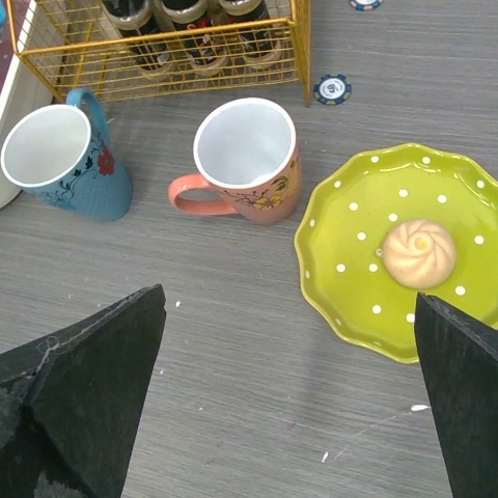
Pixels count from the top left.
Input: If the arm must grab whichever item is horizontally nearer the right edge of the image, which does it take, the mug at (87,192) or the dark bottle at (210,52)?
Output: the dark bottle
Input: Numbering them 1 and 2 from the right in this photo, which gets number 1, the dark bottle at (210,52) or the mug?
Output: the dark bottle
